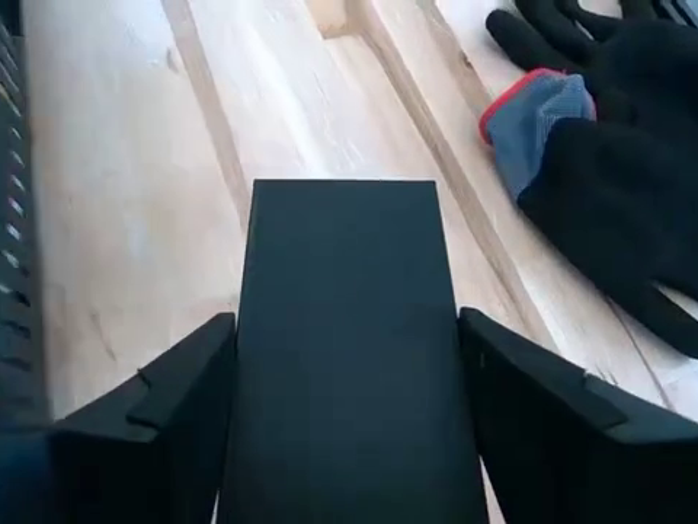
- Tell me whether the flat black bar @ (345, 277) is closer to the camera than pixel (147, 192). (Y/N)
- Y
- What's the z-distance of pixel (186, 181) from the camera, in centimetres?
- Roughly 24.2 centimetres from the viewpoint.
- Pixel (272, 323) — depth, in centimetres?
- It's 10.4 centimetres away.
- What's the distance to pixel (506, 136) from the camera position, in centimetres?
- It's about 27.6 centimetres away.
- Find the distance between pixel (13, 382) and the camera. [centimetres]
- Its depth is about 17.6 centimetres.
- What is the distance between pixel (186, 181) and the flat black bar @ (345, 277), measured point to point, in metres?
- ~0.162 metres
